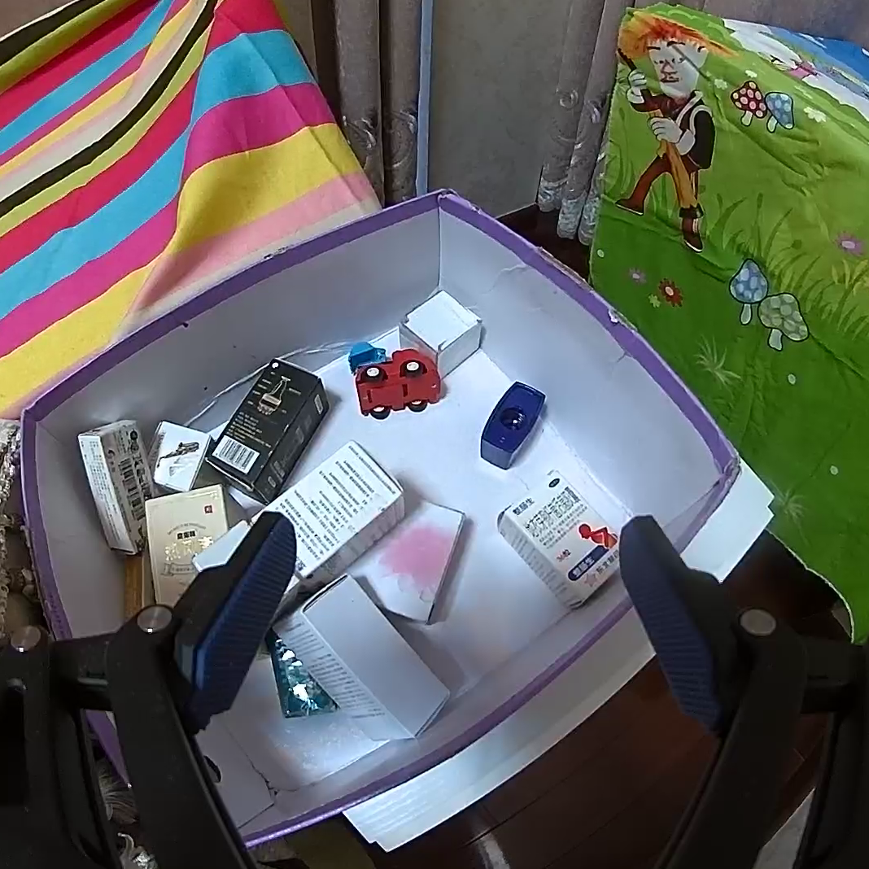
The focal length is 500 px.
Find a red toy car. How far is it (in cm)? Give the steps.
Location: (399, 380)
Edge pixels: (356, 392), (438, 374)
Size in pixels = √((438 − 356)² + (392 − 374)²) = 84 px
Physical size ≈ 5.4 cm
Depth = focal length × physical size / size in pixels = 500 × 5.4 / 84 = 32.1 cm
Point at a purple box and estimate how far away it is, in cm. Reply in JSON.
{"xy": [663, 396], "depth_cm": 24.0}
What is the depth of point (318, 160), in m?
0.29
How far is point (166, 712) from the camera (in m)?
0.05
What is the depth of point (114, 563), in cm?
22.8
